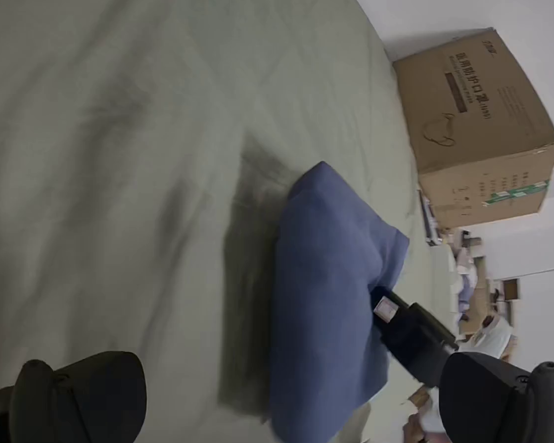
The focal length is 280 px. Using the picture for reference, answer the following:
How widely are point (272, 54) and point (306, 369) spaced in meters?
0.266

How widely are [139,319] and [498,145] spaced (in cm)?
93.3

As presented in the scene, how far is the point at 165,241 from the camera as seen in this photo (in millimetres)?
132

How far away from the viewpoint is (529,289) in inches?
76.26

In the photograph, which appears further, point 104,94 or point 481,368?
point 104,94

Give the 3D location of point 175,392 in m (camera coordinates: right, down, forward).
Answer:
(-0.051, 0.083, 0.116)

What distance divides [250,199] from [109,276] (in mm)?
104

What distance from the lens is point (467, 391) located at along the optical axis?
6.4cm

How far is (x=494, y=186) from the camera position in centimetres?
76.5

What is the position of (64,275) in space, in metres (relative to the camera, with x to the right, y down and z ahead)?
(-0.084, 0.021, 0.090)

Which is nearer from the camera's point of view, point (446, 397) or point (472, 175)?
point (446, 397)

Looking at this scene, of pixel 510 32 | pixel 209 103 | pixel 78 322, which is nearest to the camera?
pixel 78 322

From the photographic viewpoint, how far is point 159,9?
143 mm

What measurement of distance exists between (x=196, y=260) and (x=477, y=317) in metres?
1.746

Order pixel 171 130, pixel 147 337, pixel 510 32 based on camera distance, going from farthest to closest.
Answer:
1. pixel 510 32
2. pixel 171 130
3. pixel 147 337

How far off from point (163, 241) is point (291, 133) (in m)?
0.157

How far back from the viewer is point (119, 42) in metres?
0.121

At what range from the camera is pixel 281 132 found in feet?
0.755

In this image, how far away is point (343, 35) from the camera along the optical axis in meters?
0.465

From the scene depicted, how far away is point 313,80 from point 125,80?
0.238 m

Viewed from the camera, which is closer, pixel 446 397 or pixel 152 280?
pixel 446 397

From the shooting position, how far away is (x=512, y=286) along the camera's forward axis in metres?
2.066

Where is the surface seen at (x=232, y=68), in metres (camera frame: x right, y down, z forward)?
(-0.035, -0.116, 0.193)
